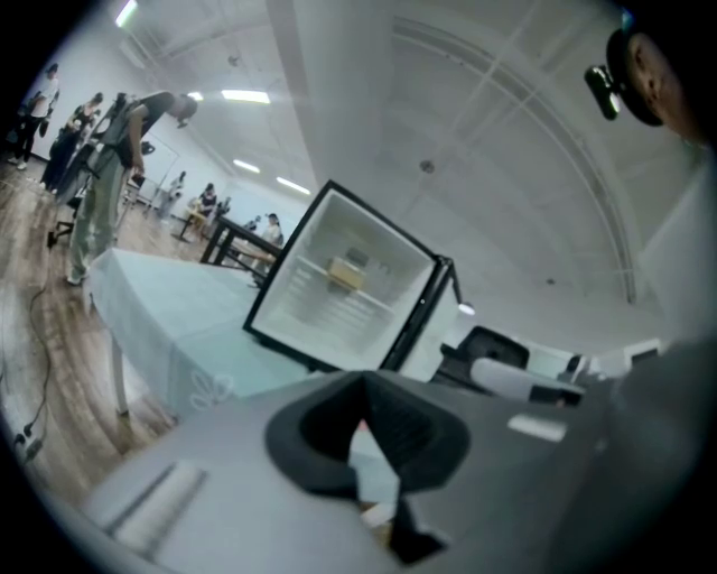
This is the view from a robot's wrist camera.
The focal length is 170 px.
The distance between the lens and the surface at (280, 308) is 0.56 meters.
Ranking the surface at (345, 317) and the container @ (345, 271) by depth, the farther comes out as the surface at (345, 317).
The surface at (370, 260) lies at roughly 0.64 meters from the camera.
